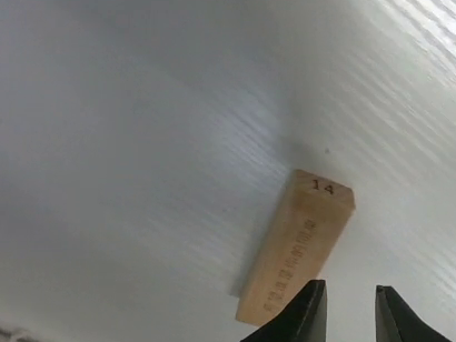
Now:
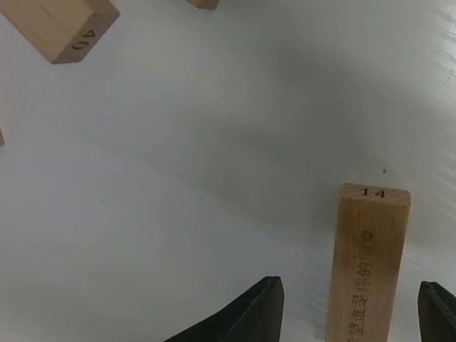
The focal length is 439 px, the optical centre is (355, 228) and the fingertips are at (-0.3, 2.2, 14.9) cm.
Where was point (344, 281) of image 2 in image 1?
[275, 256]
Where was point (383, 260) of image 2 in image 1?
[316, 247]
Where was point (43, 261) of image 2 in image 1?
out of view
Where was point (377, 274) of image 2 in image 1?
[308, 258]
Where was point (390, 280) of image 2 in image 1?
[318, 265]
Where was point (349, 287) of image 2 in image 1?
[279, 262]
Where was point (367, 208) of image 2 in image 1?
[316, 202]
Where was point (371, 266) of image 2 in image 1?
[305, 250]
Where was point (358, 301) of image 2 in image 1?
[284, 275]
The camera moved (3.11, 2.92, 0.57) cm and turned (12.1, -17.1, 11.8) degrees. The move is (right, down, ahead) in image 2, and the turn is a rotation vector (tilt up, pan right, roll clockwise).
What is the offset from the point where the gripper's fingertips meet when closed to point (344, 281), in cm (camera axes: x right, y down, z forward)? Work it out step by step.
In image 1: (275, 256)
Lens distortion: small
With the camera's turn undone = (275, 256) rotated by (-12.1, 17.1, -11.8) degrees = (424, 354)
Disparity in x = 424 − 344 = 80 px
Pixels from centre = 424 − 355 = 69 px
Depth = (focal length × move right − pixels from centre × move ahead) / disparity = (439 × 3.11 − 69 × 0.57) / 80 = (1365.29 − 39.33) / 80 = 1325.96 / 80 = 16.6 cm
Right of the camera = (x − centre x) × depth / focal length = (344 − 355) × 16.6 / 439 = -0.4 cm
Down from the camera = (y − centre y) × depth / focal length = (281 − 228) × 16.6 / 439 = 2.0 cm
From the fingertips = (right, down, depth) − fingertips = (-0.4, 2.0, 16.6) − (-0.3, 2.2, 14.9) = (-0.1, -0.2, 1.7) cm
Between the fingers? maybe
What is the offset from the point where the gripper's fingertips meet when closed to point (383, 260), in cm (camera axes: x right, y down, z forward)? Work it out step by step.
In image 1: (316, 247)
Lens distortion: small
With the camera's turn undone = (316, 247) rotated by (-12.1, 17.1, -11.8) degrees = (464, 338)
Disparity in x = 464 − 383 = 81 px
Pixels from centre = 464 − 355 = 109 px
Depth = (focal length × move right − pixels from centre × move ahead) / disparity = (439 × 3.11 − 109 × 0.57) / 81 = (1365.29 − 62.13) / 81 = 1303.16 / 81 = 16.1 cm
Right of the camera = (x − centre x) × depth / focal length = (383 − 355) × 16.1 / 439 = 1.0 cm
Down from the camera = (y − centre y) × depth / focal length = (260 − 228) × 16.1 / 439 = 1.2 cm
From the fingertips = (right, down, depth) − fingertips = (1.0, 1.2, 16.1) − (-0.3, 2.2, 14.9) = (1.3, -1.0, 1.2) cm
Between the fingers? no
